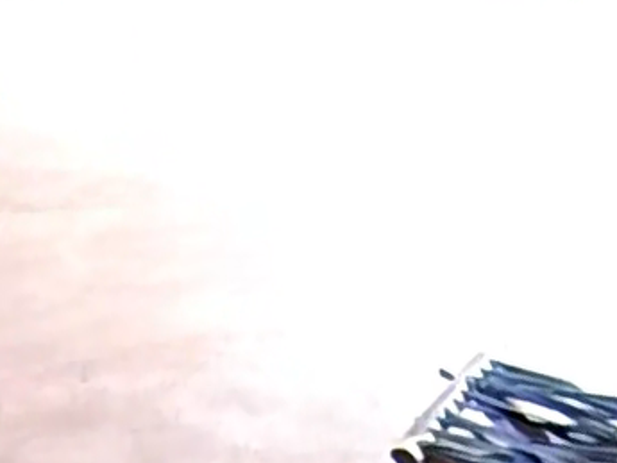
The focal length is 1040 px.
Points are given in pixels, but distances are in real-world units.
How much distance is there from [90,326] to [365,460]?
1.424ft

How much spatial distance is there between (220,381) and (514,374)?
0.448m

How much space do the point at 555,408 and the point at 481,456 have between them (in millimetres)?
140

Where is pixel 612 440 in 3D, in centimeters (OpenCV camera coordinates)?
(31.8, 21.9, 108.4)

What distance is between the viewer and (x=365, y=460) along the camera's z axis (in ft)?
3.965

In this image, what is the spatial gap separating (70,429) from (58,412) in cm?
4.4

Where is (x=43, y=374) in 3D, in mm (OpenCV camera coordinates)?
(-360, 194, 1388)

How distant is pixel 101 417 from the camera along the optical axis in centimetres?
125.7

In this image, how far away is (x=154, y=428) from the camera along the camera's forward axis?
4.122ft

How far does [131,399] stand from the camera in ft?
4.190

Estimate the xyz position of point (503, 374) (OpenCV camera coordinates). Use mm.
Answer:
(224, 165, 1194)

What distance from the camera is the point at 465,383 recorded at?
1161mm

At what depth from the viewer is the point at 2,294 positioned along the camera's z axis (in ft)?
5.114

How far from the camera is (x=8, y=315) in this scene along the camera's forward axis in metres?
1.530

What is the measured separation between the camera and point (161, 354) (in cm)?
145.7

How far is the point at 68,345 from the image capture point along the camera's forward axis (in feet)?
4.680
